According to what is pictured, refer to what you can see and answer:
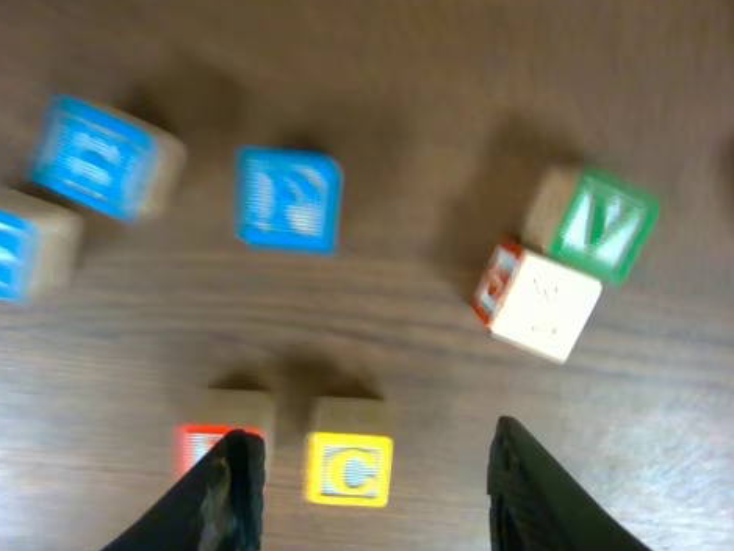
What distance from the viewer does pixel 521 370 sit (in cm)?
21.5

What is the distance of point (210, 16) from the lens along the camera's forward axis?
183mm

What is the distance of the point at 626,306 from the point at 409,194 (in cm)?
10.1

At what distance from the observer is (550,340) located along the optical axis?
18.0cm

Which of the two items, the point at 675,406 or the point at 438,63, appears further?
the point at 675,406

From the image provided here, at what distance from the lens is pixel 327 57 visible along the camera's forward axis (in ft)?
0.614

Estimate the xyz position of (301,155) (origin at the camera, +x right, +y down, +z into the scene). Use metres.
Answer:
(-0.022, -0.039, 0.166)

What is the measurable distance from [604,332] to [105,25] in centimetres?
22.8

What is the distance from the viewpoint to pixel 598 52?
0.619ft

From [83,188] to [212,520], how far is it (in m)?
0.138

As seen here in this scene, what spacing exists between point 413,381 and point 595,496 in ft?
0.330

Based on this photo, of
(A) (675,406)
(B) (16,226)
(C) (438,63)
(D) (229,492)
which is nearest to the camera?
(D) (229,492)

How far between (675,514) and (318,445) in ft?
0.560

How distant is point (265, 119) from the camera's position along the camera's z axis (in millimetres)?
191

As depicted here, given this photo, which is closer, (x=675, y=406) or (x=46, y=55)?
(x=46, y=55)

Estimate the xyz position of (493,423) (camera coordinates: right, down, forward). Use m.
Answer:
(0.055, 0.064, 0.220)

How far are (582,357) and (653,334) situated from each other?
3.1cm

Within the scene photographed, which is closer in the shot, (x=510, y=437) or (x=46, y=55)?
(x=510, y=437)

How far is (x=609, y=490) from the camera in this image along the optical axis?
0.748 ft

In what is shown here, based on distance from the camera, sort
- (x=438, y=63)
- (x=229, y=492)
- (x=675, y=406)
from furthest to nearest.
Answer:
(x=675, y=406) > (x=438, y=63) > (x=229, y=492)

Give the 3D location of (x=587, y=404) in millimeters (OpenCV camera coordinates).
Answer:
(95, 55, 219)

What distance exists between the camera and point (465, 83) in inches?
7.49

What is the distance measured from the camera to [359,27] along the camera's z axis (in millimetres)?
185
